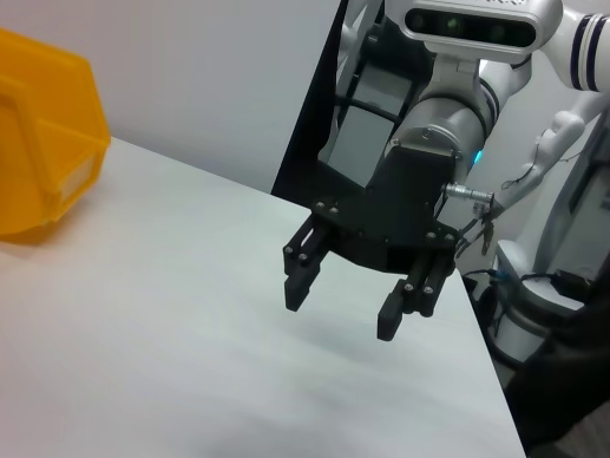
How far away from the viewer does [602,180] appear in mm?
2577

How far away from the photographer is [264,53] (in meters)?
0.826

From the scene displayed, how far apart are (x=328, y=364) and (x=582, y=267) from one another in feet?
7.904

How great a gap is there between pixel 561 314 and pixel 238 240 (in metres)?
2.052

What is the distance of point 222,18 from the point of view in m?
0.808

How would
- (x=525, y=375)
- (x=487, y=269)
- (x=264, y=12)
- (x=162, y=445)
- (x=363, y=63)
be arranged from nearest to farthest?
(x=162, y=445)
(x=264, y=12)
(x=525, y=375)
(x=363, y=63)
(x=487, y=269)

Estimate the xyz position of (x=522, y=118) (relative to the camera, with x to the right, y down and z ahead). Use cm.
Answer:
(82.5, -42.1, 279.6)

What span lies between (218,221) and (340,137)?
6.295ft

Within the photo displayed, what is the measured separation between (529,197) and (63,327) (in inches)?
107.96

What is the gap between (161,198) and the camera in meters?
0.694

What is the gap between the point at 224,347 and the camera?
48.6 centimetres

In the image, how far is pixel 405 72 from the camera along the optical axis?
2431 mm

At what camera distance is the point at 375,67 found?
249.3cm

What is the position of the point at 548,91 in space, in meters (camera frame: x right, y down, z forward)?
(0.907, -0.516, 2.756)

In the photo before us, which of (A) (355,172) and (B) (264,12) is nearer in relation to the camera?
(B) (264,12)

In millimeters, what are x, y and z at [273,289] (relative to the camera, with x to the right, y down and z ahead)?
(-26, 51, 595)

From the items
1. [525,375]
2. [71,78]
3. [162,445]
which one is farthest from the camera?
[525,375]

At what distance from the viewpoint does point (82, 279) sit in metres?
0.501

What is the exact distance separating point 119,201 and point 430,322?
0.302m

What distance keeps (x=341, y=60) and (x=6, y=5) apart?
5.459 feet

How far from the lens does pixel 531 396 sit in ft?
5.066

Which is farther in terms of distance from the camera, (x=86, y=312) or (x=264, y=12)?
(x=264, y=12)

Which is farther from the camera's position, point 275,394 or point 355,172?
point 355,172
